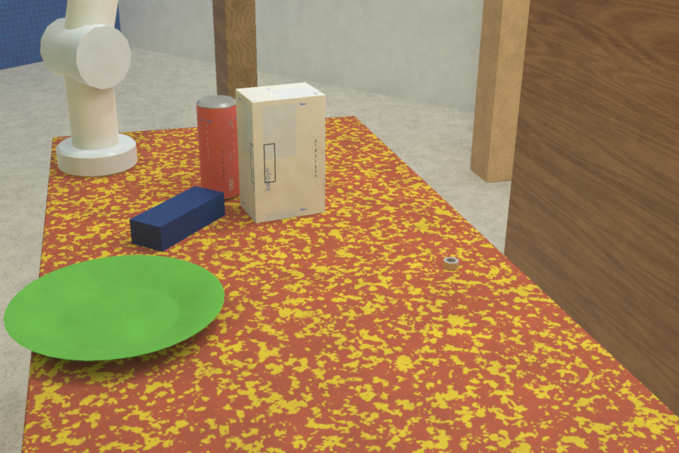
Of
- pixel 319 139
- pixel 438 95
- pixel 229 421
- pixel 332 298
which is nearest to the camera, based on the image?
pixel 229 421

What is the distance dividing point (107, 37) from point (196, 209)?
305 millimetres

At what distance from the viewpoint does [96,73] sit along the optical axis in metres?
1.125

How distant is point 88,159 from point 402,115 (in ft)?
8.998

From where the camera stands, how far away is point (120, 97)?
403.0 cm

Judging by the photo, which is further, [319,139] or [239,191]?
[239,191]

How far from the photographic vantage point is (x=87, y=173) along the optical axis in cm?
116.9

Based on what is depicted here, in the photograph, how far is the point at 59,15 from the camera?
4.741 meters

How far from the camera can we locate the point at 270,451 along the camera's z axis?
0.633 meters

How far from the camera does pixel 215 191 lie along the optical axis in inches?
41.22

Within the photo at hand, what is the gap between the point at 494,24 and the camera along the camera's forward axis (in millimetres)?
2814

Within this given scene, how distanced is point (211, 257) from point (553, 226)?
781 mm

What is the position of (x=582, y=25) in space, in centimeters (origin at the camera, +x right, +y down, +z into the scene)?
(40.1, -33.2, 134.7)

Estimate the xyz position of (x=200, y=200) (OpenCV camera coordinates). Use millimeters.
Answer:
(-173, -32, 1018)

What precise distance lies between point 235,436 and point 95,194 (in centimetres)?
57.2

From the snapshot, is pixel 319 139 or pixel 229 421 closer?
pixel 229 421

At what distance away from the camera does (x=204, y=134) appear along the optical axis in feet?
3.488
